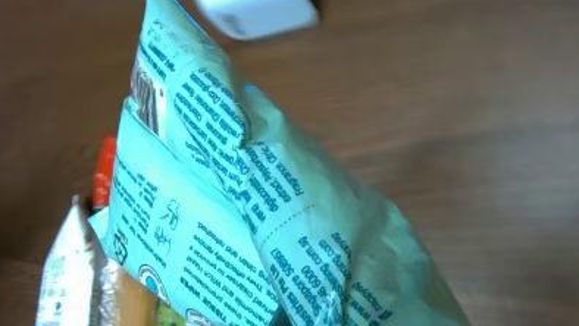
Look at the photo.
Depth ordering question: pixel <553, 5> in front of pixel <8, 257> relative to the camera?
Yes.

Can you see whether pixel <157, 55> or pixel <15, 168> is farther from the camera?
Pixel <15, 168>.

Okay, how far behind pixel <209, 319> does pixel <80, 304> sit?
33.3 centimetres.

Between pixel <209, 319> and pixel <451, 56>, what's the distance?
30.1 centimetres.

